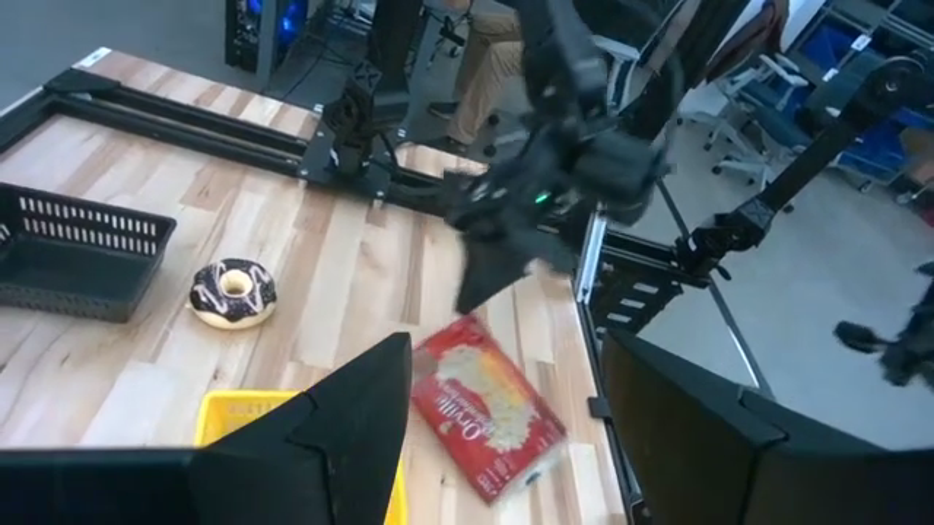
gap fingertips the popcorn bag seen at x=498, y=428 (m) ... 0.383
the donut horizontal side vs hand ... left
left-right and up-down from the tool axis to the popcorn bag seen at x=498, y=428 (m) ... right by 0.017, down by 0.253
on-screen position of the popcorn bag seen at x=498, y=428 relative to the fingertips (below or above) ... below
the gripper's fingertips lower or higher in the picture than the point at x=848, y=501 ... higher
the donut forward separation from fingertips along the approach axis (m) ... 0.333
